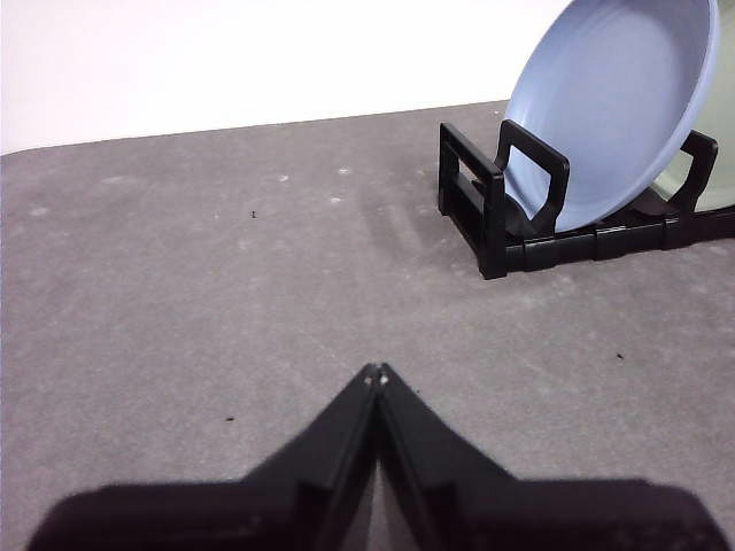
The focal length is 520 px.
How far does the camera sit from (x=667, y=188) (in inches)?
15.89

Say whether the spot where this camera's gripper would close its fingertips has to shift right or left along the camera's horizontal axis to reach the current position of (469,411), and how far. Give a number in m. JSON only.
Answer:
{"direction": "right", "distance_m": 0.048}

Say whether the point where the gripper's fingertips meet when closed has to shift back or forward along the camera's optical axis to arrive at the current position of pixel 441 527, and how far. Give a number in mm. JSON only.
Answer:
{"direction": "back", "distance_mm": 69}

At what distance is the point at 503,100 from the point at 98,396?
634mm

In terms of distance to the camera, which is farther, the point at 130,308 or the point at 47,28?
the point at 47,28

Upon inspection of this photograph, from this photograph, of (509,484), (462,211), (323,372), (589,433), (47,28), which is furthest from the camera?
(47,28)

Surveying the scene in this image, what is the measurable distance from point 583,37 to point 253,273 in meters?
0.319

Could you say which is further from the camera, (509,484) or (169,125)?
(169,125)

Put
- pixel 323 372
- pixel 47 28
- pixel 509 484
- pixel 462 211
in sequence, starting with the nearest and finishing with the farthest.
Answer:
1. pixel 509 484
2. pixel 323 372
3. pixel 462 211
4. pixel 47 28

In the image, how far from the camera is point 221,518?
0.053 metres

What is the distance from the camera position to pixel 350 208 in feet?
1.558

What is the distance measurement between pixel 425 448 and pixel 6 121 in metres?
0.764

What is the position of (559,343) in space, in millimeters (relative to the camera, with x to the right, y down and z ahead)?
(107, 40, 306)

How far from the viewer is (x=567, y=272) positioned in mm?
368

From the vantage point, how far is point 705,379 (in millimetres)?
276

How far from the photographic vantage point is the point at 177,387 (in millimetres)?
293

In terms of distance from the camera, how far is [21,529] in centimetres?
22.5

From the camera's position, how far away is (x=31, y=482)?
24.5 centimetres

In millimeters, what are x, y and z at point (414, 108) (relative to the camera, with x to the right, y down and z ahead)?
(52, -234, 725)

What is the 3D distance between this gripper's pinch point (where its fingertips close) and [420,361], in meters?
0.172

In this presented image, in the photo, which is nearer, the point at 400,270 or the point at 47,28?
the point at 400,270

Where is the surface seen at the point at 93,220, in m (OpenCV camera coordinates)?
(-0.257, -0.051, 0.477)

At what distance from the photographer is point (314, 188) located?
1.685 ft

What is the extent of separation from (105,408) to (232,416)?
0.072 m

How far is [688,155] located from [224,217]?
38.7cm

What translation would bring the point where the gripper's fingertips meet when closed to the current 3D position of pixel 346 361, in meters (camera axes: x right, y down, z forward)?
(-0.017, 0.023, 0.171)

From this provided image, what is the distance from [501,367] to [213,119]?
55.2 cm
